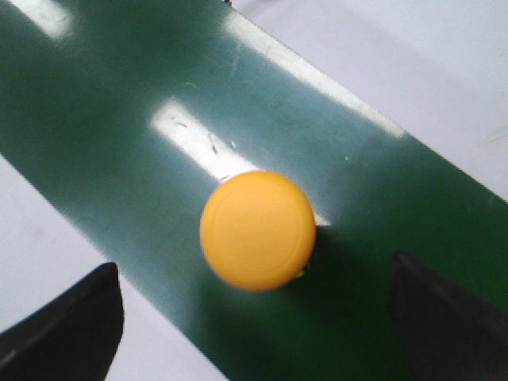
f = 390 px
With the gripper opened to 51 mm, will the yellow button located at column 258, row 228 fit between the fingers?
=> yes
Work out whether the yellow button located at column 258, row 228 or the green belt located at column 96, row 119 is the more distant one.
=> The green belt is the farther one.
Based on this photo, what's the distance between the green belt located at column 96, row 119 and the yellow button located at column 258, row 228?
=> Looks like 14 cm.
